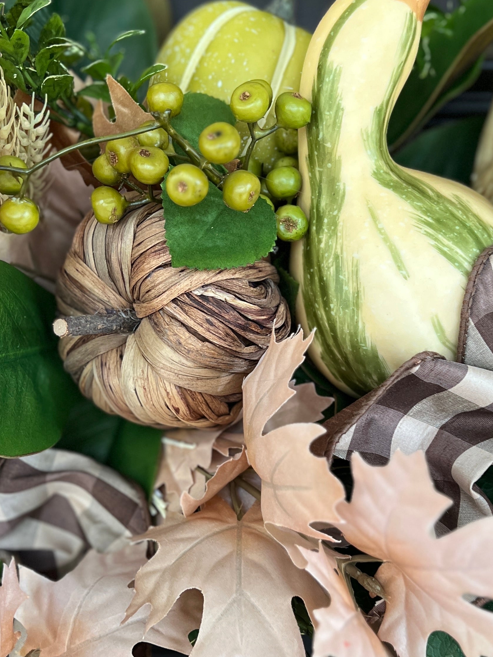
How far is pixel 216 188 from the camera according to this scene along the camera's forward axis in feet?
1.52

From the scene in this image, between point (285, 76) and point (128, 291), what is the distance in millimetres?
180

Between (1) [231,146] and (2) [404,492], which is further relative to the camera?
(1) [231,146]

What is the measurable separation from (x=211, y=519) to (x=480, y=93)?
0.48 metres

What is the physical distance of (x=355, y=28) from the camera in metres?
0.46

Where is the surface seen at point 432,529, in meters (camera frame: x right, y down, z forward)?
(0.09, 0.09, 0.36)

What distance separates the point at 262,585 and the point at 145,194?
0.78 feet

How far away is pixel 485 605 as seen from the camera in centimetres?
43

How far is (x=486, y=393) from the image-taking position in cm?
42

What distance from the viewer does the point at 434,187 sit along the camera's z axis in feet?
1.57

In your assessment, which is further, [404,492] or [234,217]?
[234,217]

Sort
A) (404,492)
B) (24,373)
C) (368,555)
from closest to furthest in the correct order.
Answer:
(404,492)
(368,555)
(24,373)

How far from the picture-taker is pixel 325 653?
1.13 feet

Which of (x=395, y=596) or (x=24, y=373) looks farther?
(x=24, y=373)

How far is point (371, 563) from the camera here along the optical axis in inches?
20.0

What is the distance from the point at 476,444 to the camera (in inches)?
17.1

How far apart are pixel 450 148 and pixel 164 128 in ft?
1.01

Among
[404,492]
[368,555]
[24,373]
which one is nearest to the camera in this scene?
[404,492]

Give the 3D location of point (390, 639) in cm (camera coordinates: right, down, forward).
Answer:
(7, 16, 39)

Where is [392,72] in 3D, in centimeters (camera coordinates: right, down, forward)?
(8, -14, 46)

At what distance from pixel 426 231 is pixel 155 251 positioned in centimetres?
15

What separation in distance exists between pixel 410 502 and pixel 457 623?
66mm

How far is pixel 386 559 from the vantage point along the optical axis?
39cm
